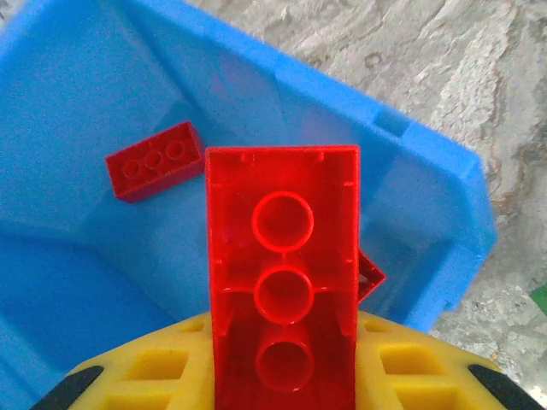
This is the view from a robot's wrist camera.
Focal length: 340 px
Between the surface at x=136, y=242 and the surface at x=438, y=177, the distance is 20.0 cm.
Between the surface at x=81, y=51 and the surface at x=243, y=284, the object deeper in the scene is the surface at x=81, y=51.
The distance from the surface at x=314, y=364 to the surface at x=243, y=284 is 2.3 cm.
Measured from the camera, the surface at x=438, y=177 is 11.8 cm away.
